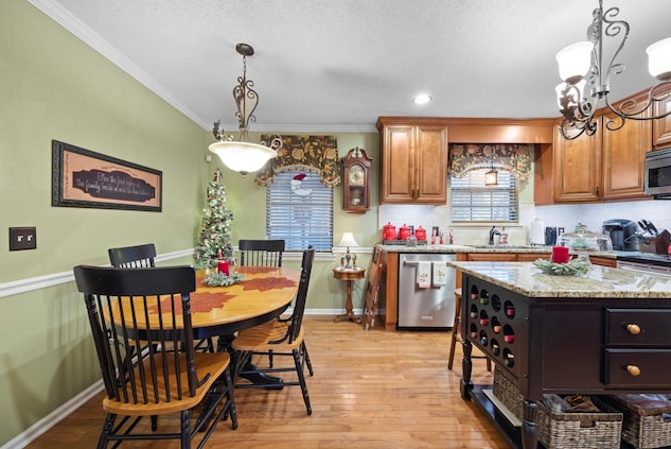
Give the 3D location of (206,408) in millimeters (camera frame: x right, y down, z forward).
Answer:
(-838, 1189, 1857)

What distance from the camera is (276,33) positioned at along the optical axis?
200 centimetres

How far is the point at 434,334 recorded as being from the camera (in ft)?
10.6

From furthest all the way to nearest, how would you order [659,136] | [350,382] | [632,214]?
[632,214] → [659,136] → [350,382]

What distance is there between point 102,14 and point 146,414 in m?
2.35

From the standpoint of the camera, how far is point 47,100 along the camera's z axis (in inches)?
68.2

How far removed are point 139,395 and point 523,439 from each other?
1831mm

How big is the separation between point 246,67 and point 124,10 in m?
0.85

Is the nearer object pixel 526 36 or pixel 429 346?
pixel 526 36

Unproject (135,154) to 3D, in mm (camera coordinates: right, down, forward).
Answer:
(-1744, -609, 2495)

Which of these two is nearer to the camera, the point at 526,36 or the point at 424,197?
the point at 526,36

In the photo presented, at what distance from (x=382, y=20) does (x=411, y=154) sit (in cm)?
186

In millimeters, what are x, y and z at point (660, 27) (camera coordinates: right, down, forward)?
(2175, -1317, 1920)

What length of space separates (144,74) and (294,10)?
1.62 meters

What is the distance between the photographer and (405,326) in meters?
3.29

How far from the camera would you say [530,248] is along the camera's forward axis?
341cm

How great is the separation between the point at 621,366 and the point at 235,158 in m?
2.40

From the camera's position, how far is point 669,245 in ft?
9.08

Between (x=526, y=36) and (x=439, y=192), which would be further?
(x=439, y=192)

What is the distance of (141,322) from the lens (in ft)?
4.15

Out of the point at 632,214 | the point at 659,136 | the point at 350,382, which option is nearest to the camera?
the point at 350,382

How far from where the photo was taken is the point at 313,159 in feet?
12.4

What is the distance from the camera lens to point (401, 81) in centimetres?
265
